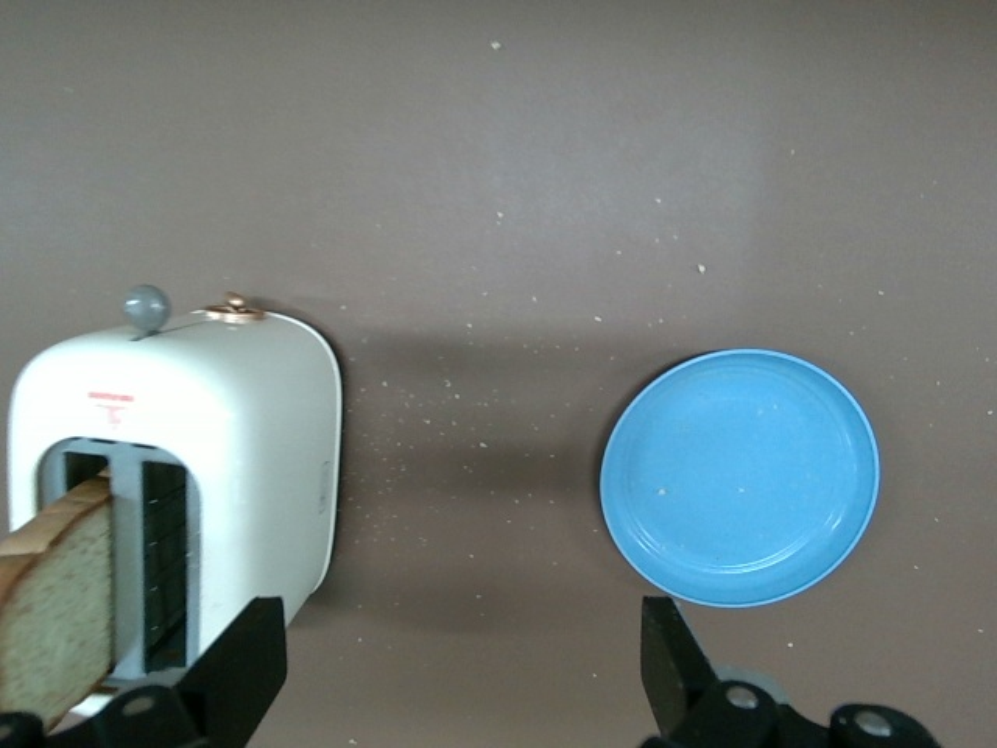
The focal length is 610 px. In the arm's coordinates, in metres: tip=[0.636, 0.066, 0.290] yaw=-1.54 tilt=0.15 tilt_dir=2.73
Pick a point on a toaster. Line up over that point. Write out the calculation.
Toaster: pixel (209, 409)
Where the gripper would land: (515, 376)
Error right in the picture ≈ -0.146 m
Error up in the picture ≈ 0.019 m, ignoring height (the point only appears below the landing spot because of the viewpoint)
Picture right, in the arm's axes = (cos(yaw), sin(yaw)) = (cos(-1.54), sin(-1.54)) = (0.031, -1.000)
Picture up, in the arm's axes = (-sin(yaw), cos(yaw)) = (1.000, 0.031)
Move = error right × picture right + error up × picture up = -0.146 × (0.031, -1.000) + 0.019 × (1.000, 0.031) = (0.014, 0.147) m
Goal = tip + move = (0.636, 0.066) + (0.014, 0.147) = (0.650, 0.213) m
Length of the move = √(0.014² + 0.147²) = 0.148 m
Already lined up (within 0.02 m)? 0.148 ≥ 0.02, so no
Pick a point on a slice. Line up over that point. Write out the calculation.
Slice: pixel (56, 619)
Where the gripper would land: (515, 376)
Error right in the picture ≈ -0.212 m
Error up in the picture ≈ -0.075 m
Picture right, in the arm's axes = (cos(yaw), sin(yaw)) = (cos(-1.54), sin(-1.54)) = (0.031, -1.000)
Picture up, in the arm's axes = (-sin(yaw), cos(yaw)) = (1.000, 0.031)
Move = error right × picture right + error up × picture up = -0.212 × (0.031, -1.000) + (-0.075) × (1.000, 0.031) = (-0.082, 0.210) m
Goal = tip + move = (0.636, 0.066) + (-0.082, 0.210) = (0.554, 0.276) m
Length of the move = √((-0.082)² + 0.210²) = 0.225 m
Already lined up (within 0.02 m)? 0.225 ≥ 0.02, so no
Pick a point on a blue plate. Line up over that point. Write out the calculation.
Blue plate: pixel (742, 460)
Where the gripper would land: (515, 376)
Error right in the picture ≈ 0.169 m
Error up in the picture ≈ -0.062 m
Picture right, in the arm's axes = (cos(yaw), sin(yaw)) = (cos(-1.54), sin(-1.54)) = (0.031, -1.000)
Picture up, in the arm's axes = (-sin(yaw), cos(yaw)) = (1.000, 0.031)
Move = error right × picture right + error up × picture up = 0.169 × (0.031, -1.000) + (-0.062) × (1.000, 0.031) = (-0.057, -0.171) m
Goal = tip + move = (0.636, 0.066) + (-0.057, -0.171) = (0.579, -0.105) m
Length of the move = √((-0.057)² + (-0.171)²) = 0.180 m
Already lined up (within 0.02 m)? 0.180 ≥ 0.02, so no
